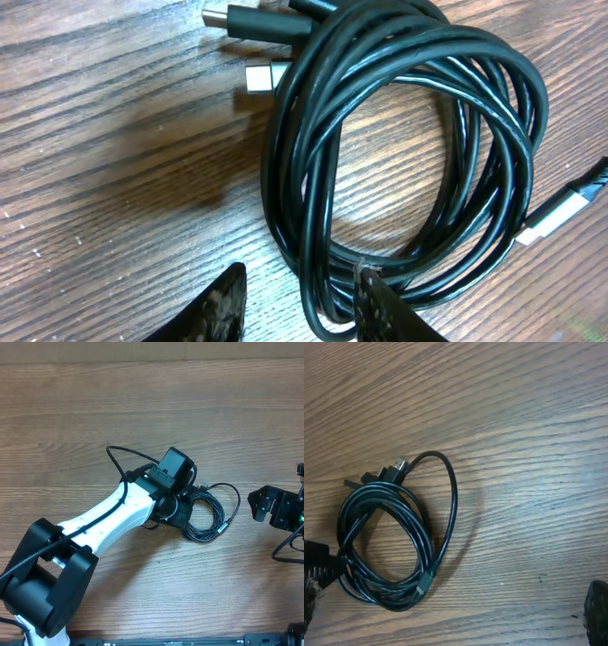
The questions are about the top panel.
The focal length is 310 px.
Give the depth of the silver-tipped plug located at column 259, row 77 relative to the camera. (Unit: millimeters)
89 millimeters
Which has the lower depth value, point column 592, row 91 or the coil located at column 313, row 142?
the coil located at column 313, row 142
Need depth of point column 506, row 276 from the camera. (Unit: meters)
0.174 meters
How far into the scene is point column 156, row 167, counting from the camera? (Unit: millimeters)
110 millimeters
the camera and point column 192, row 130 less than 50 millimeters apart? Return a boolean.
false
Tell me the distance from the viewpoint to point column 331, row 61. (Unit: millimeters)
79 millimeters
